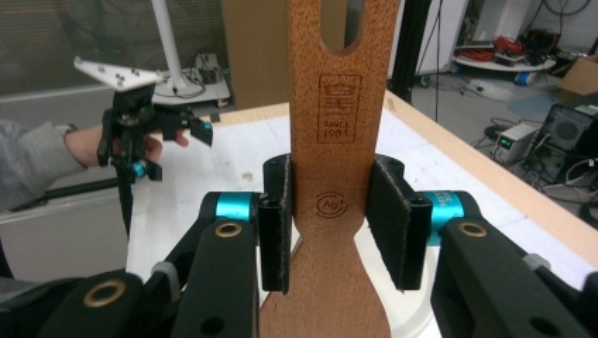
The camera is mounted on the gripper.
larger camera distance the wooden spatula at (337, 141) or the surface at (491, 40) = The surface at (491, 40).
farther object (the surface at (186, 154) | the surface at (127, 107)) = The surface at (186, 154).
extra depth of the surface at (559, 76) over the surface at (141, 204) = 214 centimeters.
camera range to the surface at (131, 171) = 35 centimeters.
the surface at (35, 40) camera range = 203 centimeters.
